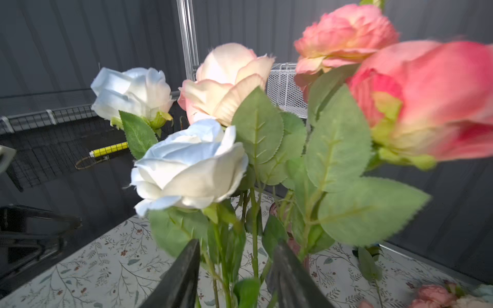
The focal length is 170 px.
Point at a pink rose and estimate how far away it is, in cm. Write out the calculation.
Position in the image: (231, 72)
Opposite edges: (189, 122), (254, 52)
Apparent size = √((254 - 189)² + (122 - 52)²) = 96 px
Real size ≈ 8.2 cm
Depth = focal length × real size / apparent size = 170 × 8.2 / 96 = 14.5 cm
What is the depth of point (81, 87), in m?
0.499
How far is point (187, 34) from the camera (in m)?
0.710
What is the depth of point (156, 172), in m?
0.103
